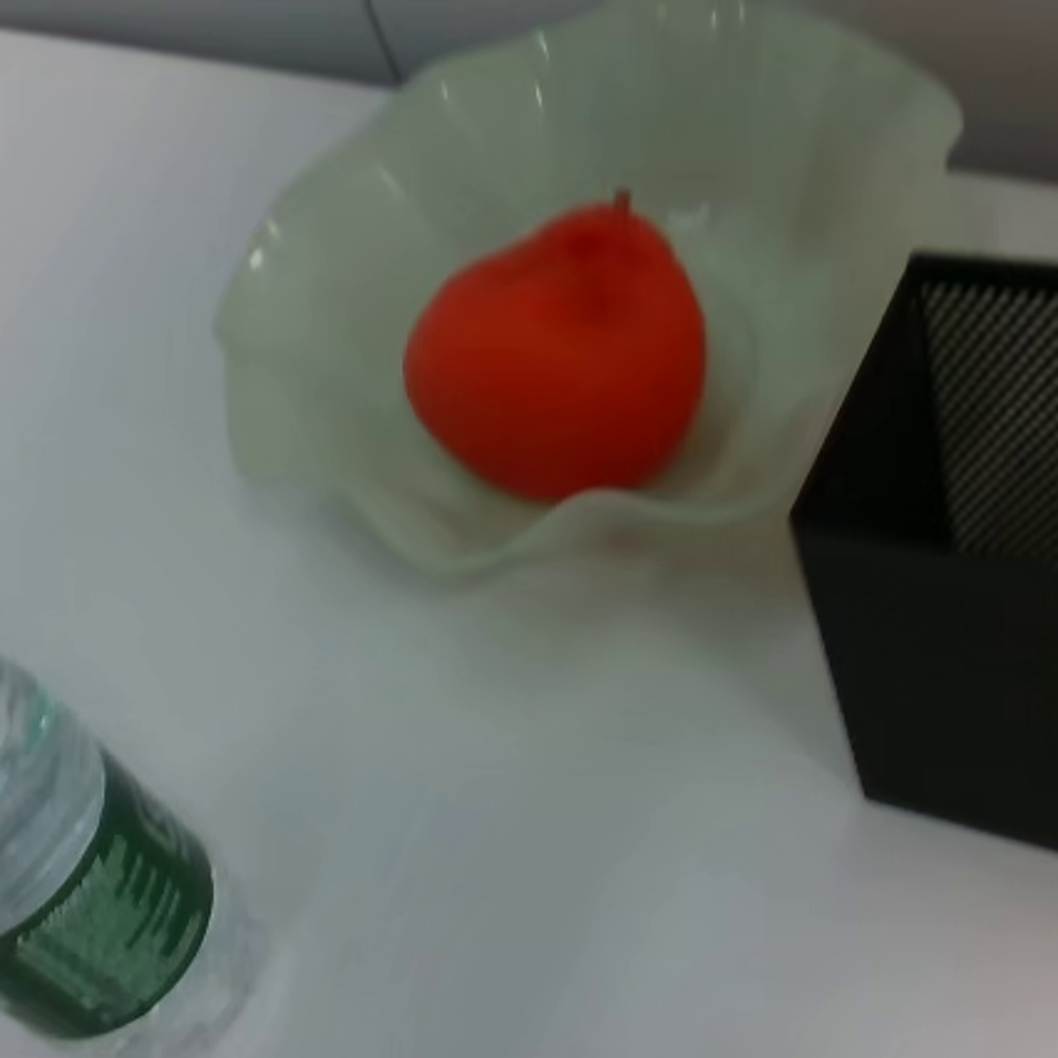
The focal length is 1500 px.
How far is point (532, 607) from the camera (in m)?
0.415
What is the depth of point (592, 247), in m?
0.411
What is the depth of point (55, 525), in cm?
49.7
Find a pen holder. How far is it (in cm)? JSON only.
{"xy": [1041, 572], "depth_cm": 24.9}
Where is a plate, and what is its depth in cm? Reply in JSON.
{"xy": [326, 299], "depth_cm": 46.7}
